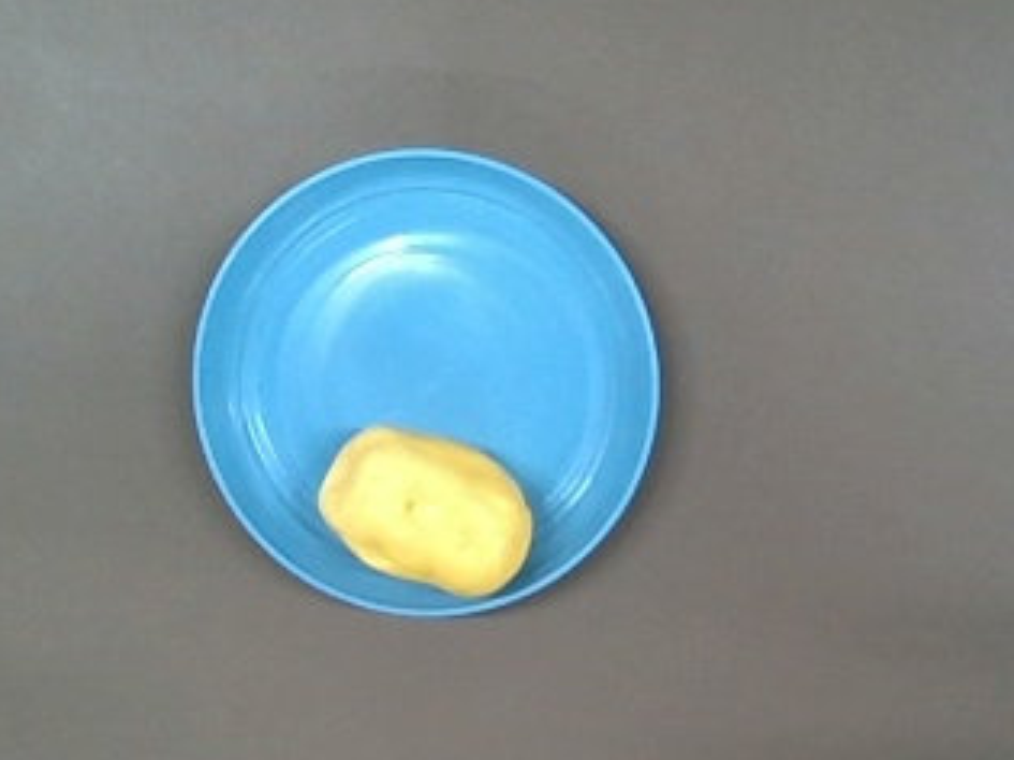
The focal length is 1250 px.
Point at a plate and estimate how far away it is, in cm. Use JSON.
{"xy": [445, 297], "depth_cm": 54.3}
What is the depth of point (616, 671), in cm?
57.2
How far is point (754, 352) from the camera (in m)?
0.547
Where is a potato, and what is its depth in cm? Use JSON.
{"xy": [423, 510], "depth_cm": 50.7}
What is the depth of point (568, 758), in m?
0.580
